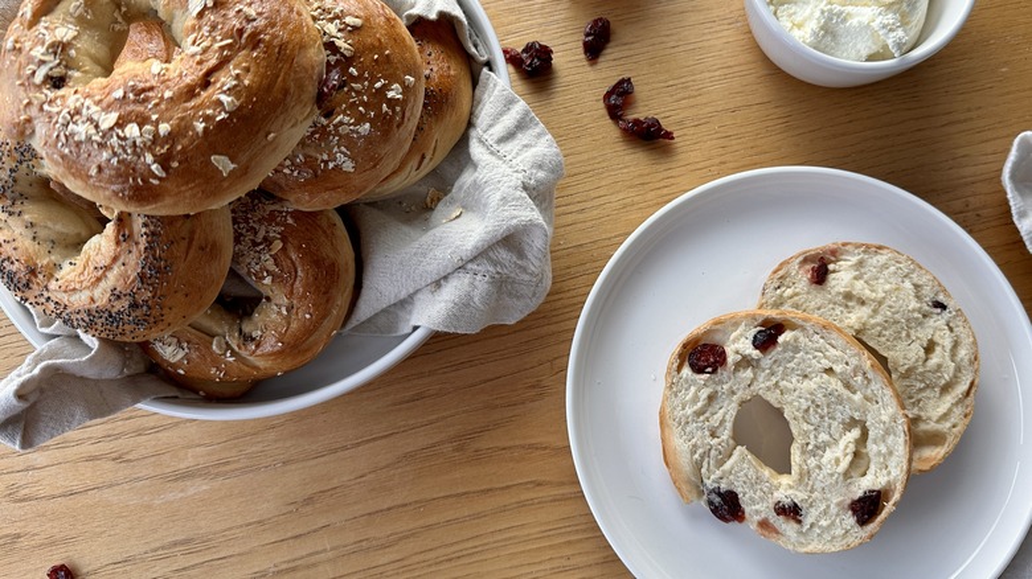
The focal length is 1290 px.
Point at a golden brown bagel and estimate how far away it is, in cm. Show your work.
Pixel: (279, 309)
Endpoints: (195, 389), (335, 212)
Size in the image = sqrt((335 - 195)^2 + (389 - 212)^2) = 226 px
Real size: about 9.0 cm
Depth = focal length * real size / size in the image = 1290 * 9.0 / 226 = 51.4 cm
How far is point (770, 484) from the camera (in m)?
0.549
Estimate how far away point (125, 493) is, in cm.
58.5
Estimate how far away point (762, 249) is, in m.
0.578
